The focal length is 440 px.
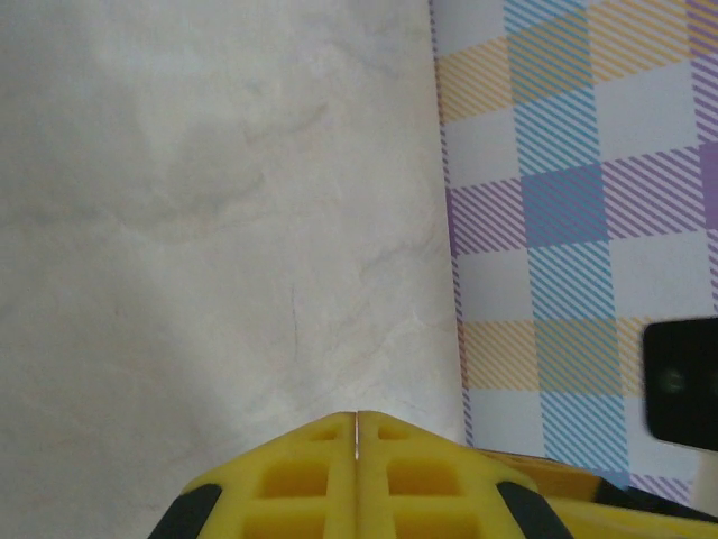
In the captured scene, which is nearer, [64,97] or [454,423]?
[64,97]

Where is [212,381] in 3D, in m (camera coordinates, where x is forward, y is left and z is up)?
(0.215, 0.068, -0.054)

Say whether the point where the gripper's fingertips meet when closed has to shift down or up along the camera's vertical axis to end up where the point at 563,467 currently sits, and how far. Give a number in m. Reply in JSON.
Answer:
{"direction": "down", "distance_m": 0.029}

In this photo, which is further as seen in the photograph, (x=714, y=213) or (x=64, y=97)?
(x=714, y=213)

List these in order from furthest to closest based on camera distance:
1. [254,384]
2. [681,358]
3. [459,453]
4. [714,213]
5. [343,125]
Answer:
[714,213] > [343,125] > [254,384] > [681,358] > [459,453]

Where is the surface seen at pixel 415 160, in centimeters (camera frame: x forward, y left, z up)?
(45.2, -6.5, 11.4)

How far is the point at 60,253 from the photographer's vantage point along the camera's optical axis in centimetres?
16.0

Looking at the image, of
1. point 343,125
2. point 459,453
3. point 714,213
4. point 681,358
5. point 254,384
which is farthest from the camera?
point 714,213

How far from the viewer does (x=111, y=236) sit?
17.7 centimetres

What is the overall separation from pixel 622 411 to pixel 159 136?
1.766ft

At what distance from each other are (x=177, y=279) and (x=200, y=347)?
0.035m

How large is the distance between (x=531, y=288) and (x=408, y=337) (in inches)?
8.50

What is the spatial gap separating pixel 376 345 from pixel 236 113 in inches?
7.93

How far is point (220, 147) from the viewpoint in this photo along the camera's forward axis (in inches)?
9.07

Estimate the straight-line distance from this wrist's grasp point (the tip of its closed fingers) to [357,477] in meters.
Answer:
0.028

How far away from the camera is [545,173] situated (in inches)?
20.56

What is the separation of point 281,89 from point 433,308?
274mm

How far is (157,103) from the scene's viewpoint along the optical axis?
0.655 feet

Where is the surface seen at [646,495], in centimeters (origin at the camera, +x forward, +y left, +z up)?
(14.3, -9.6, -7.4)

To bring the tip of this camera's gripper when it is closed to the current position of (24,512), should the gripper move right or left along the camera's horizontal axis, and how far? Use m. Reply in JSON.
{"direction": "left", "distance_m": 0.110}

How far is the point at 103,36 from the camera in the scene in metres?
0.181

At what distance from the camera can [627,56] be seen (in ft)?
1.553

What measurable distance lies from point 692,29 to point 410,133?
12.05 inches

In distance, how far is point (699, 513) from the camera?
12.8 cm

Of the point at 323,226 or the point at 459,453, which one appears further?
the point at 323,226

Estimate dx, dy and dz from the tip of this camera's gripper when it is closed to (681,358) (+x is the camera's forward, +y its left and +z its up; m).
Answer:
(0.054, -0.110, 0.005)

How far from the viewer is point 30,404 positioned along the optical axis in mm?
149
